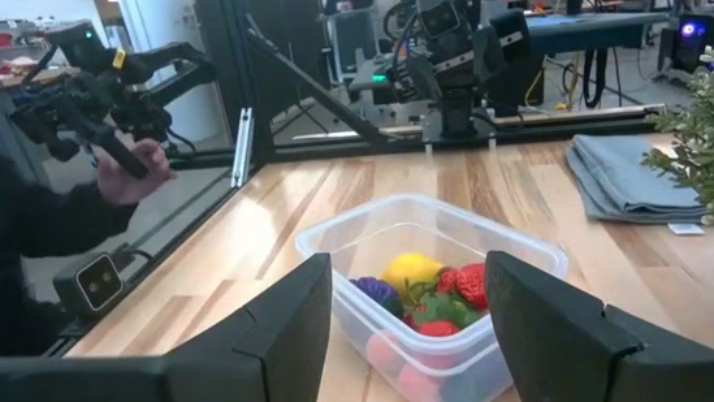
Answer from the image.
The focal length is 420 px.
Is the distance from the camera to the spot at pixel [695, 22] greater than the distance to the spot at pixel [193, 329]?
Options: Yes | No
Yes

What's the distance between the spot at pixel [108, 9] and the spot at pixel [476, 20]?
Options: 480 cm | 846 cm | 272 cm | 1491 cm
480 cm

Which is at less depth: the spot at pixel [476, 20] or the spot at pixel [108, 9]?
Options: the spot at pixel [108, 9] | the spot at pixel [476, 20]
the spot at pixel [476, 20]

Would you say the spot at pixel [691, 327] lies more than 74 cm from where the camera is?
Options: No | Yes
No

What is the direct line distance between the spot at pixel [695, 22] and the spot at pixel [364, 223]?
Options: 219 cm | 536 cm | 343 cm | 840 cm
536 cm

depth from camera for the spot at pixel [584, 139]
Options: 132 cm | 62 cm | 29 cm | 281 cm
62 cm

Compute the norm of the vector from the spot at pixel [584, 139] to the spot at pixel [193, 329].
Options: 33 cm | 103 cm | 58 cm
58 cm

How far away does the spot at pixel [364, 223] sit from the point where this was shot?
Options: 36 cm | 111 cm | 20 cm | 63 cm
36 cm

